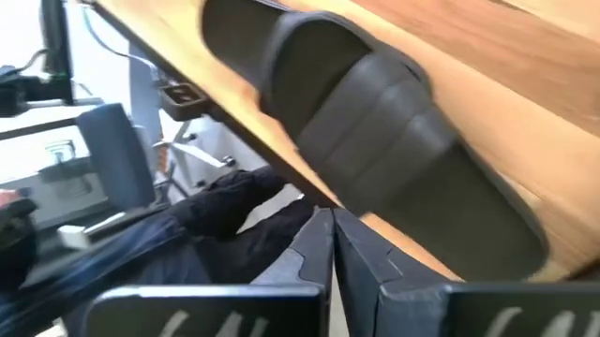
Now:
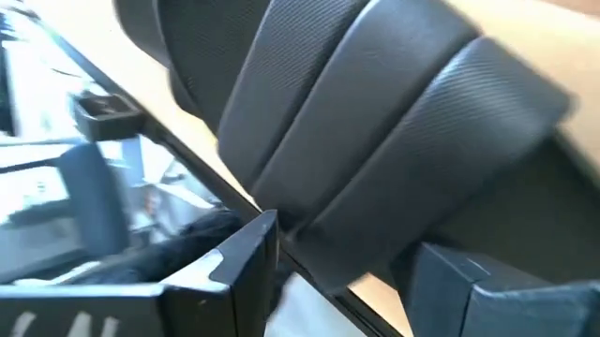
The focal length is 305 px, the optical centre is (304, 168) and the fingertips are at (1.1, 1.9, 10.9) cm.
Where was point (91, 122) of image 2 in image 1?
[177, 107]
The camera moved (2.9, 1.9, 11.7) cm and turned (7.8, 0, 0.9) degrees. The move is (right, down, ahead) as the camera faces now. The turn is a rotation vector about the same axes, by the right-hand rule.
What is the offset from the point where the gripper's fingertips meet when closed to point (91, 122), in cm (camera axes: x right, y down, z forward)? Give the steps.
Same point in image 1: (177, 107)
Lens distortion: small
Without the rotation = (177, 107) rotated by (-7.8, 0, -0.9) degrees = (179, 151)
Parallax in x = 179 - 91 = 88 px
Pixels from centre = 179 - 304 = -125 px
Depth = (focal length * move right - pixels from centre * move ahead) / parallax = (305 * 2.9 - (-125) * 11.7) / 88 = (884.5 - (-1462.5)) / 88 = 2347 / 88 = 26.7 cm
Right of the camera ≈ -19.0 cm
Down from the camera ≈ -4.1 cm
From the fingertips = (right, down, depth) - fingertips = (-19.0, -4.1, 26.7) - (1.1, 1.9, 10.9) = (-20.1, -6.0, 15.8) cm
Between the fingers? no
